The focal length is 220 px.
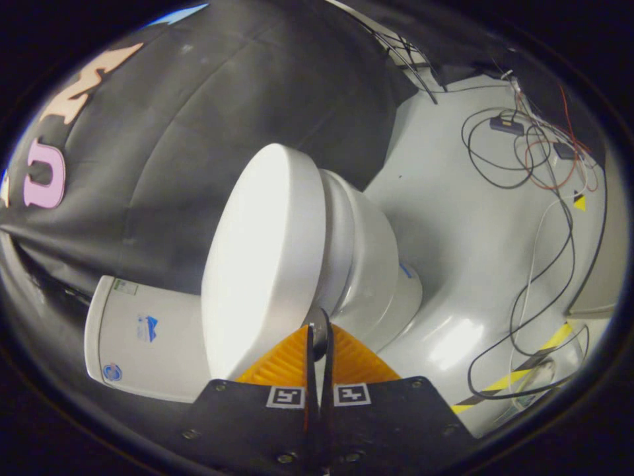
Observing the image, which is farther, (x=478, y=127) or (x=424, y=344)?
(x=478, y=127)

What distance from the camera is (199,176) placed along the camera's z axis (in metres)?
0.555

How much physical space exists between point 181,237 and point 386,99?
951mm

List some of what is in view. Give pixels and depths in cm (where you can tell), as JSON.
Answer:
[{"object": "yellow-and-black tape strip", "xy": [525, 371]}, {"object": "tank", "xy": [141, 336]}, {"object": "glossy grey floor", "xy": [472, 219], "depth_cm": 43.5}]

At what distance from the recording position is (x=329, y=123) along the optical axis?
0.594m

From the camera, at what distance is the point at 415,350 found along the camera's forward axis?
39.5 cm

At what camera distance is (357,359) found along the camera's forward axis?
0.093m

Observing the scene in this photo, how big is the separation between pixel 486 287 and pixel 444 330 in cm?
14.3

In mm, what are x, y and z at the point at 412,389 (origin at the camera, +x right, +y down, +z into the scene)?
(37, 67, 58)

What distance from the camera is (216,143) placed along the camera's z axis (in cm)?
51.6

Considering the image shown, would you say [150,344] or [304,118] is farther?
[304,118]

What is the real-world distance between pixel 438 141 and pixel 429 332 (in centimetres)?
67.8

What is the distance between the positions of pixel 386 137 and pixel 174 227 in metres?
0.858

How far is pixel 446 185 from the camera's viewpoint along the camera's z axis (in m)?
0.528

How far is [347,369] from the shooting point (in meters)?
0.084

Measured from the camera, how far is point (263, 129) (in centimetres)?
53.9

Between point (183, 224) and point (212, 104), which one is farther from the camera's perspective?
point (183, 224)

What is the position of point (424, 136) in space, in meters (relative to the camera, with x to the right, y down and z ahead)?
(0.395, -0.434, 0.646)
